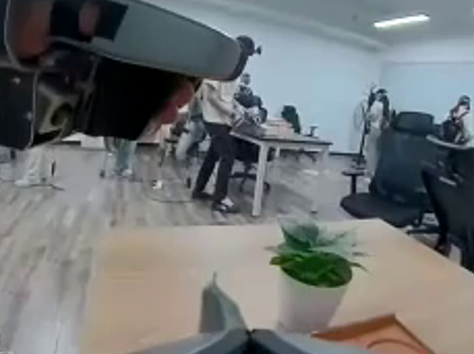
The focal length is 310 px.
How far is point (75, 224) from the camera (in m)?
2.36
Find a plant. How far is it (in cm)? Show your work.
Location: (319, 257)
Opposite edges: (279, 244), (361, 268)
Size in pixels = sqrt((361 - 279)**2 + (268 - 244)**2) = 85 px
True size ~ 11.9 cm
Distance from the camera = focal length * true size / size in pixels = 310 * 11.9 / 85 = 43.4 cm
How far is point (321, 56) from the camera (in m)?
5.59
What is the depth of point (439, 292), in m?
0.57
